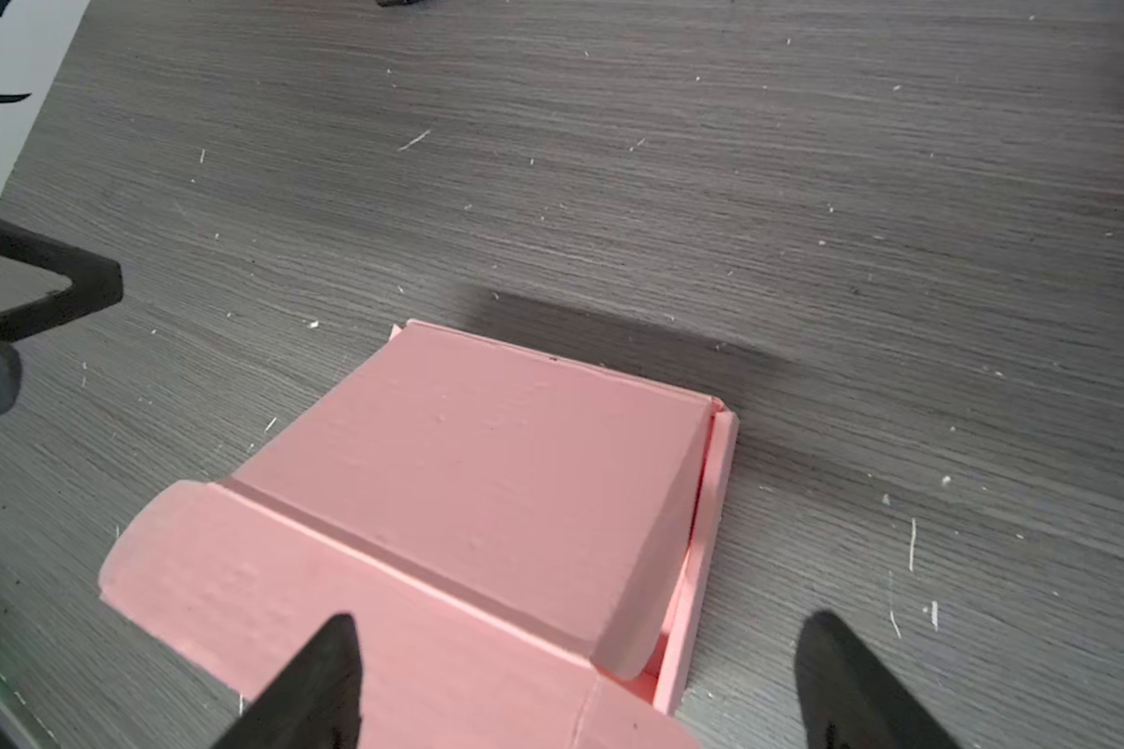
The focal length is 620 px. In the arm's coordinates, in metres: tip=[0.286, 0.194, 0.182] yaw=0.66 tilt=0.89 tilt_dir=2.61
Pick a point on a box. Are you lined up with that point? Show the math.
Box: at (495, 460)
Where the gripper would land if lowered vertically: (756, 570)
Gap right in the image ≈ -0.068 m
Gap up in the image ≈ 0.035 m
Image right, in the arm's axes = (cos(yaw), sin(yaw)) = (cos(0.66), sin(0.66)) = (0.790, 0.613)
Image up, in the arm's axes = (-sin(yaw), cos(yaw)) = (-0.613, 0.790)
Move = gap right × image right + gap up × image up = -0.068 × (0.790, 0.613) + 0.035 × (-0.613, 0.790) = (-0.075, -0.014) m
New position = tip + move = (0.286, 0.194) + (-0.075, -0.014) = (0.211, 0.180) m
Length of the move = √((-0.075)² + (-0.014)²) = 0.076 m
Lined up (within 0.02 m)? 0.076 ≥ 0.02, so no
